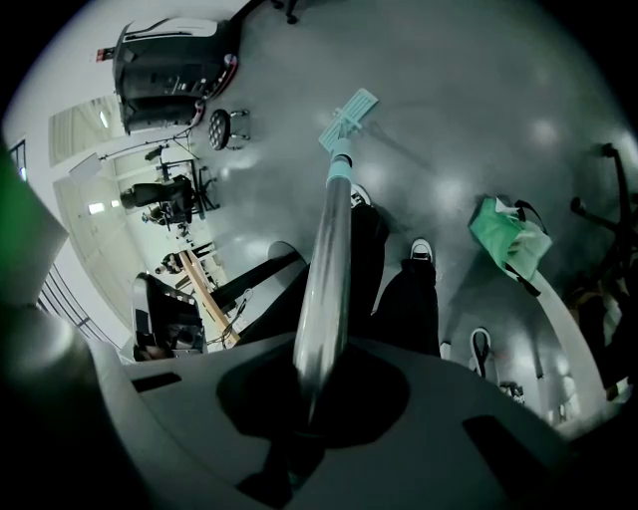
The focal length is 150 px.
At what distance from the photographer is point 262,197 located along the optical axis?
1204 millimetres

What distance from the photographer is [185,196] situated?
138.5cm

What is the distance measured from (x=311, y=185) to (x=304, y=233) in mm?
351

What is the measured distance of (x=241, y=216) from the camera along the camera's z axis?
5.089 feet

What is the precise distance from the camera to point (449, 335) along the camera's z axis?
2.320 ft

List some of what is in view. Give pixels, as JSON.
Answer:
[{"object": "metal handle", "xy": [328, 269]}, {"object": "green bag", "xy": [510, 234]}]

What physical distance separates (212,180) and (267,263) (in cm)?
142.6

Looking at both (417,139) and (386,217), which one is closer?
(417,139)

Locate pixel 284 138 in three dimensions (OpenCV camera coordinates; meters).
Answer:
(-0.226, -0.767, 0.830)

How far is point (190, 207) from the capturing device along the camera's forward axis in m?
1.50

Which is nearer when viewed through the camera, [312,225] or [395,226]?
[395,226]

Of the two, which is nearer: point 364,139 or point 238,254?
point 364,139

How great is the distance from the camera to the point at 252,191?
1.25 meters

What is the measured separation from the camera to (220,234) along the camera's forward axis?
7.346 feet

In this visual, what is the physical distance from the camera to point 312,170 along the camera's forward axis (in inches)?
32.92

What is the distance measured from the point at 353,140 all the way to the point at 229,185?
1.43 m

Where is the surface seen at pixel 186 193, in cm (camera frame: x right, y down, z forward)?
(-158.5, -74.6, 138.8)

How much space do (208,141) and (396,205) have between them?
221.5cm
